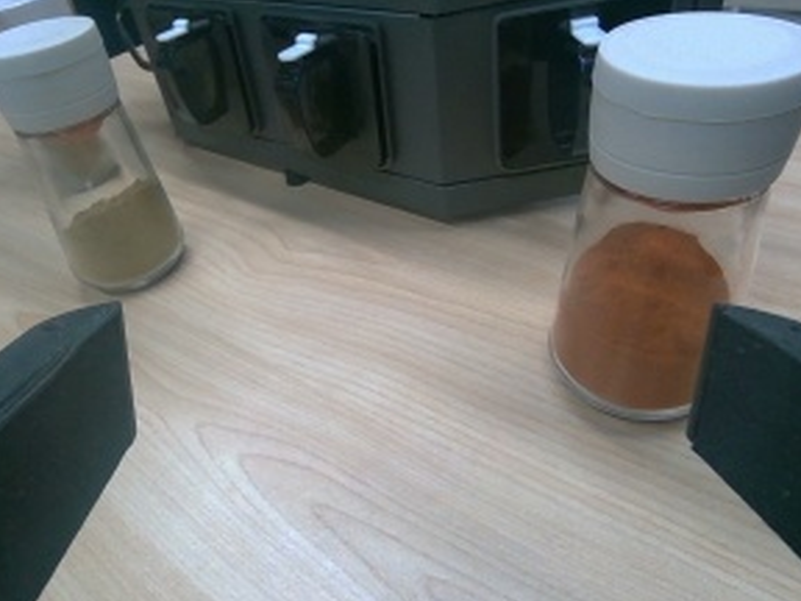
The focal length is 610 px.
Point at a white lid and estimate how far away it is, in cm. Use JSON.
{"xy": [43, 65], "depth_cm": 27.8}
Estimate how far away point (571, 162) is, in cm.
35.9
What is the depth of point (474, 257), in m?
0.37
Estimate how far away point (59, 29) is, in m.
0.30
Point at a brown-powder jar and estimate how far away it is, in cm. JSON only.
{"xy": [705, 76], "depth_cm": 16.7}
